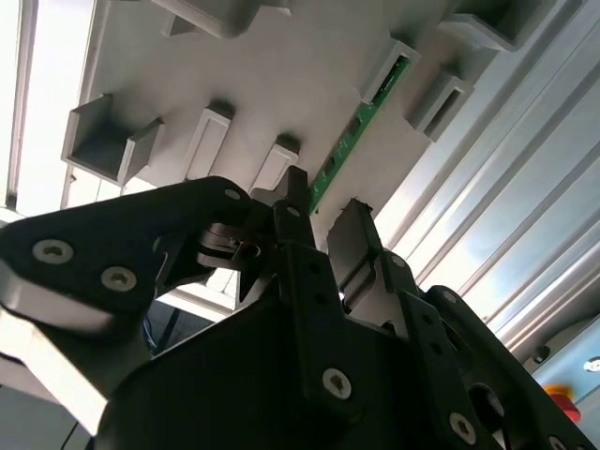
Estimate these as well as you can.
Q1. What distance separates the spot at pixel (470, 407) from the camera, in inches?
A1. 2.9

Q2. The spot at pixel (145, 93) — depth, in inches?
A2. 9.1

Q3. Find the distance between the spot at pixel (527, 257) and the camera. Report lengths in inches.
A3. 11.4

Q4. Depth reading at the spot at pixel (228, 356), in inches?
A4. 2.7

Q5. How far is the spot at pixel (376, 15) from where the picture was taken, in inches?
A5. 8.1

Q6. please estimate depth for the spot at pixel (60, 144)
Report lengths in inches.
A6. 10.2

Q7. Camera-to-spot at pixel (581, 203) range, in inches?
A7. 10.4

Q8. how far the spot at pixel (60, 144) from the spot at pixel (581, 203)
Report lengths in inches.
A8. 14.7

